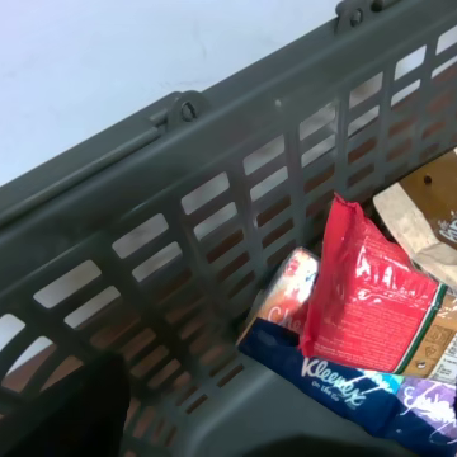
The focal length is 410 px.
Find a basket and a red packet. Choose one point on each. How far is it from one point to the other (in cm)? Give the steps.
Basket: at (114, 255), depth ≈ 18.2 cm
Red packet: at (373, 302), depth ≈ 22.0 cm
Difference across the image ≈ 12.7 cm
Depth difference = 22.0 − 18.2 = 3.8 cm
Distance = √(difference across the image² + depth difference²) = √(12.7² + 3.8²) = 13.3 cm
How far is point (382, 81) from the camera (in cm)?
23.3
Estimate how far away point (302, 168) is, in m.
0.23
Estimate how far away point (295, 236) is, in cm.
26.4
